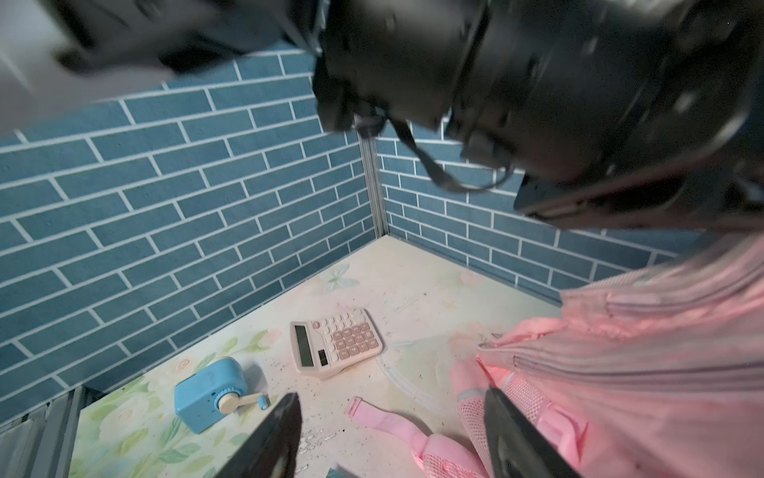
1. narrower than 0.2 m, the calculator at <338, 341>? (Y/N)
Y
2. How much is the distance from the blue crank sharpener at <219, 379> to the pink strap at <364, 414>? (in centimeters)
Close to 22.4 cm.
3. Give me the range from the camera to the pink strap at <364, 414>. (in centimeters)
Maybe 38.6 cm.
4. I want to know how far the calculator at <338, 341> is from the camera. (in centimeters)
The depth is 47.4 cm.
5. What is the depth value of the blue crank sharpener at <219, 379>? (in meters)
It's roughly 0.402 m from the lens.
